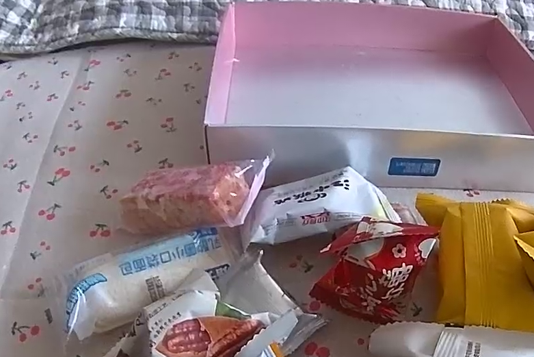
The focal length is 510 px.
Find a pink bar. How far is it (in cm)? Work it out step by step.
Position in the image: (185, 200)
Endpoints: (192, 166), (199, 228)
Apparent size = √((199 − 192)² + (228 − 166)²) = 62 px
Physical size ≈ 3.5 cm
Distance = focal length × physical size ÷ apparent size = 510 × 3.5 ÷ 62 = 28.8 cm
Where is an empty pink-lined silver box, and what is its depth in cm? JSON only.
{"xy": [397, 155], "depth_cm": 29.2}
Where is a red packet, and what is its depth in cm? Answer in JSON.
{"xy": [370, 272], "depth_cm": 21.4}
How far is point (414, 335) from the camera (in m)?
0.196
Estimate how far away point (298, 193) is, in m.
0.275
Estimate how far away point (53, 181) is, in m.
0.337
